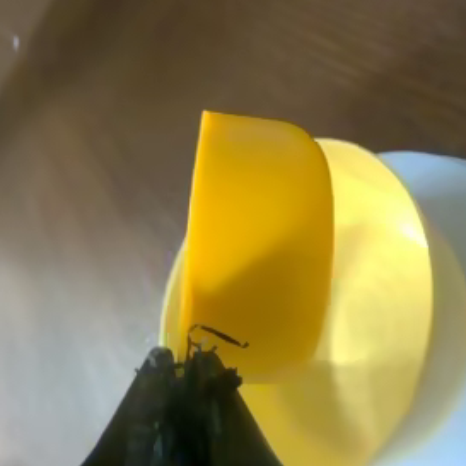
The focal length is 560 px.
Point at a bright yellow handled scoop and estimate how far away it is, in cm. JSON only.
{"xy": [260, 227], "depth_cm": 12.2}
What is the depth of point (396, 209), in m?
0.200
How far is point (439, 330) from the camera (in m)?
0.148
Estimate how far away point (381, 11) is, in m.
0.321
